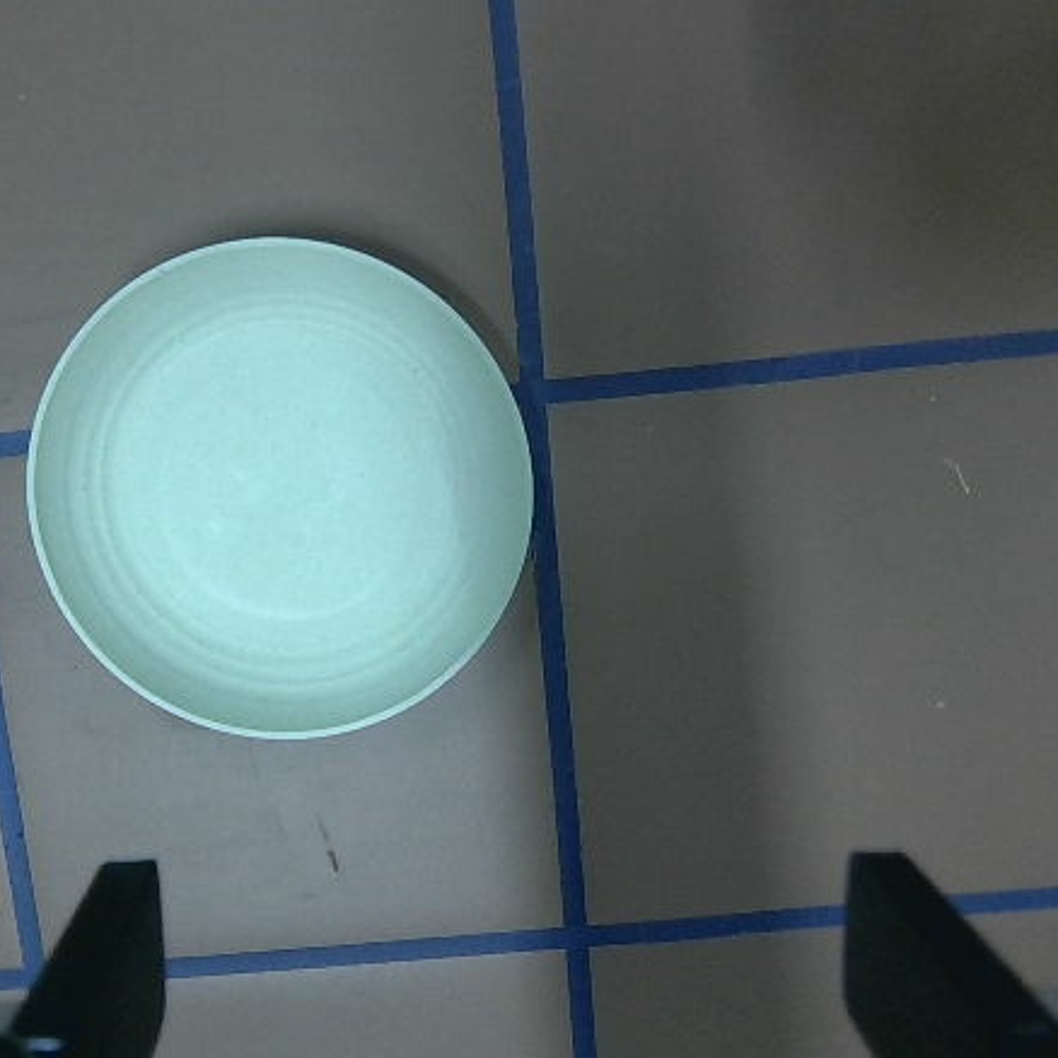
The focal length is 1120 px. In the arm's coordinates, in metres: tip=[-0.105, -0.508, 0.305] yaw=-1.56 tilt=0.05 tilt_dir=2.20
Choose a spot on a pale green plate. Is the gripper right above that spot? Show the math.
Pale green plate: pixel (276, 484)
Where the gripper would land: (468, 523)
Gap right in the picture ≈ -0.080 m
Gap up in the picture ≈ 0.016 m
Picture right, in the arm's axes = (cos(yaw), sin(yaw)) = (cos(-1.56), sin(-1.56)) = (0.011, -1.000)
Picture up, in the arm's axes = (-sin(yaw), cos(yaw)) = (1.000, 0.011)
Move = gap right × picture right + gap up × picture up = -0.080 × (0.011, -1.000) + 0.016 × (1.000, 0.011) = (0.015, 0.080) m
Goal = tip + move = (-0.105, -0.508) + (0.015, 0.080) = (-0.090, -0.428) m
Length of the move = √(0.015² + 0.080²) = 0.081 m
Lined up (within 0.02 m)? 0.081 ≥ 0.02, so no
